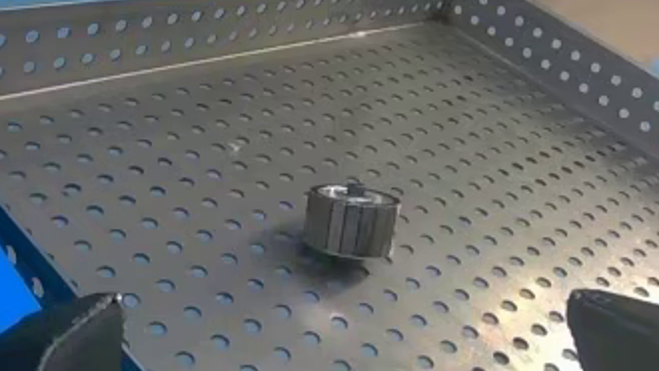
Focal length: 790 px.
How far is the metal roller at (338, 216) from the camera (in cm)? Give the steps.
True span ≈ 3.3 cm
Endpoints: (306, 213), (395, 224)
Span in the image = √((395 - 306)² + (224 - 213)²) = 90 px
Distance from the camera = focal length × true span / span in the image = 790 × 3.3 / 90 = 29.0 cm
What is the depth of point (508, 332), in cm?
30.0
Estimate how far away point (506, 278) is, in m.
0.325
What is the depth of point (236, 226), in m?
0.298
